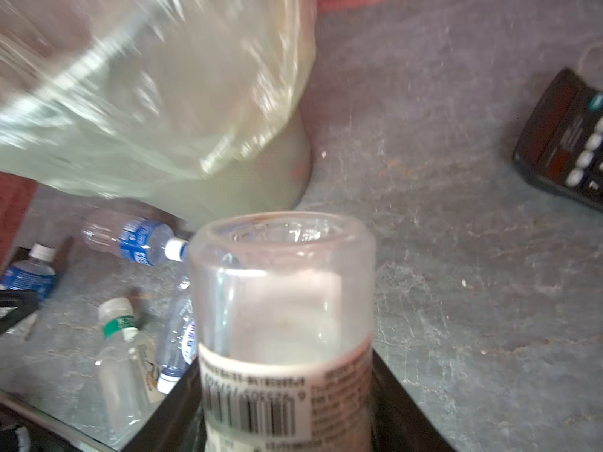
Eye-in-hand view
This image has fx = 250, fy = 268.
From the camera, how far is the spot at pixel (240,153)? Give it in cm.
Answer: approx. 15 centimetres
The spot at pixel (145,344) — depth? Give it in cm.
Answer: approx. 34 centimetres
From this vantage point, how far off is the spot at pixel (411,161)? Give it in cm.
Answer: approx. 35 centimetres
Please compare the spot at pixel (548,142) and the spot at pixel (412,63) and say which is nearer to the camera.
Answer: the spot at pixel (548,142)
